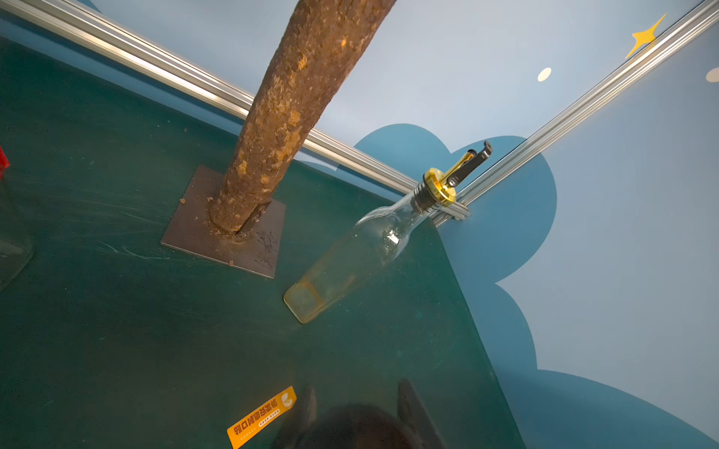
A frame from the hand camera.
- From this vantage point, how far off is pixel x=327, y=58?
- 189 millimeters.
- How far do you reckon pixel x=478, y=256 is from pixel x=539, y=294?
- 169 millimeters.
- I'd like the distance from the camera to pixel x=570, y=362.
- 541 millimeters.
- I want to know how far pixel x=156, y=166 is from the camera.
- 335 millimeters.
